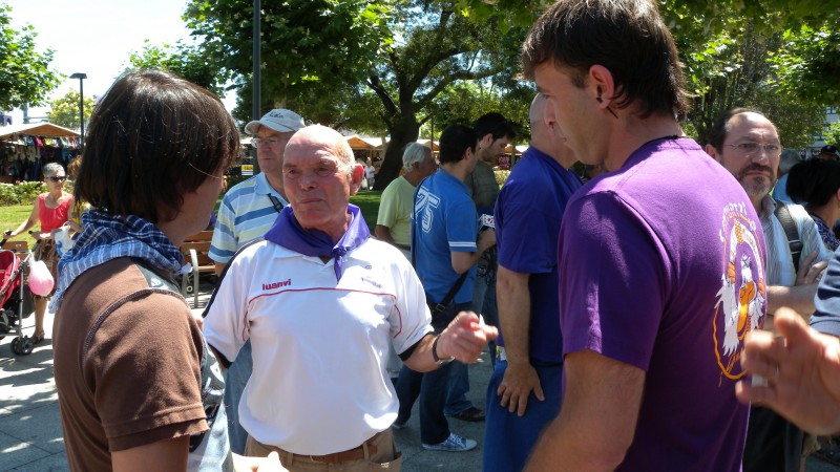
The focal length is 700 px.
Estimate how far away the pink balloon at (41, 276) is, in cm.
650.4
